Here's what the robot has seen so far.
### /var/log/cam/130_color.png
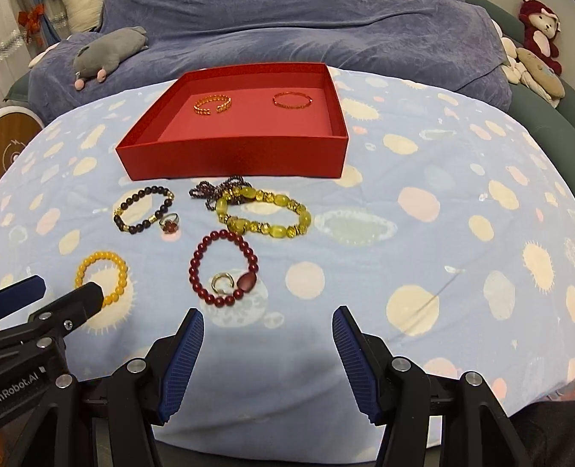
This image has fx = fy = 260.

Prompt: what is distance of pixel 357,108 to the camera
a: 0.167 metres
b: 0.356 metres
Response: b

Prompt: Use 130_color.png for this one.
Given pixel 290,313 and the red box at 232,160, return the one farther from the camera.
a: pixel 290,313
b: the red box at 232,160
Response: b

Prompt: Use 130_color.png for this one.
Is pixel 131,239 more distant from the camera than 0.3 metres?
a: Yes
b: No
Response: b

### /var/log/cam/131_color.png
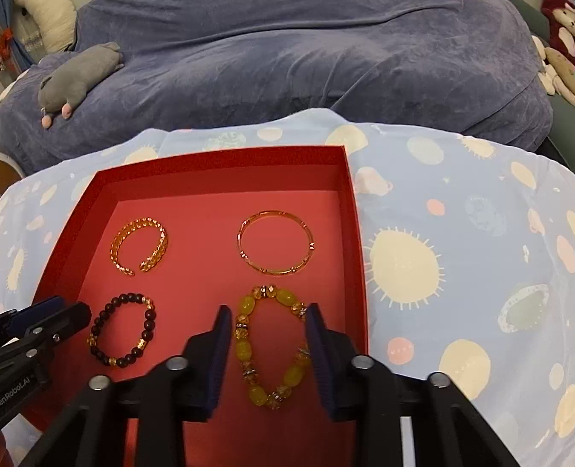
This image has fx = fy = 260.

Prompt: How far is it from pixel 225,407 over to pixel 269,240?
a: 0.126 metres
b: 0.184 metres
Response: a

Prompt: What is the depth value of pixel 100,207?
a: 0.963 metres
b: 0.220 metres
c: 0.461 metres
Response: b

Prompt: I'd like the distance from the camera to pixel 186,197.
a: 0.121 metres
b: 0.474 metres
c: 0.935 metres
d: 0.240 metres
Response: d

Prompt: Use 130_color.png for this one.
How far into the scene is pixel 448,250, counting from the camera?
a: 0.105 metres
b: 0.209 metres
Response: b

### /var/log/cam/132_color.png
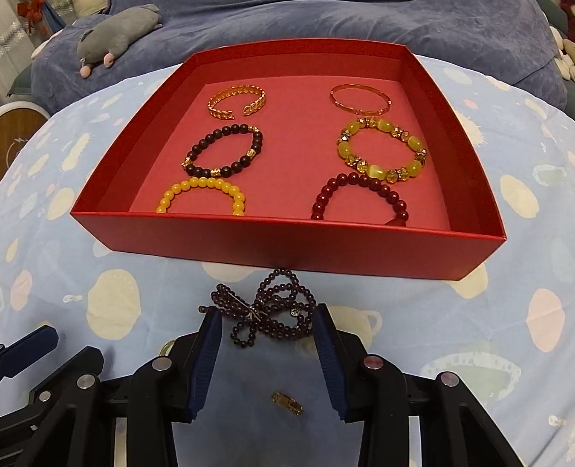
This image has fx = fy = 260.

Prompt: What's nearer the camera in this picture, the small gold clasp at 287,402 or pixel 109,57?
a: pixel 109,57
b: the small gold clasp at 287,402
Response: b

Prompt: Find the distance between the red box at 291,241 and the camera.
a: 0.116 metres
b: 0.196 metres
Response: a

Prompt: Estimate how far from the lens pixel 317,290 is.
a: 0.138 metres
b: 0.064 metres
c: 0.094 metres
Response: a

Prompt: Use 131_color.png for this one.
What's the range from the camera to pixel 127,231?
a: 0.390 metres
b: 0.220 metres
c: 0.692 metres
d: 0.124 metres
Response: b

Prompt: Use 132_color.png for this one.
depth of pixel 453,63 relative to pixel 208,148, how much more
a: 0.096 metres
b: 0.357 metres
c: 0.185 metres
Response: b

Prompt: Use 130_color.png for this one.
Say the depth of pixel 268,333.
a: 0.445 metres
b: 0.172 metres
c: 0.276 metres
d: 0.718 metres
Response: b

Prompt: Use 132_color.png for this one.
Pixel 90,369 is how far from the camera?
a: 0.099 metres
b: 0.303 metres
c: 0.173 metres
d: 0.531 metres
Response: a

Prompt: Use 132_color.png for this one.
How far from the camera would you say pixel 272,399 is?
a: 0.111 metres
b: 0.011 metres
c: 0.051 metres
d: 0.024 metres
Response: a

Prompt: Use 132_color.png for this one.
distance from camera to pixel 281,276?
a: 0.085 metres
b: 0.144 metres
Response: b

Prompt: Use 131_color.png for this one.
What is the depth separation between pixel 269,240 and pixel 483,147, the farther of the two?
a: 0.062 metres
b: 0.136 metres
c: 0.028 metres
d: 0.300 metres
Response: a

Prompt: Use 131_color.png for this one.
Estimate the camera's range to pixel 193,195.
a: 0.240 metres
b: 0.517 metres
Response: a

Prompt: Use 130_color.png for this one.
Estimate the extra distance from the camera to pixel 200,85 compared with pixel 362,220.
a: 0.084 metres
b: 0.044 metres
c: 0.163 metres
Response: c

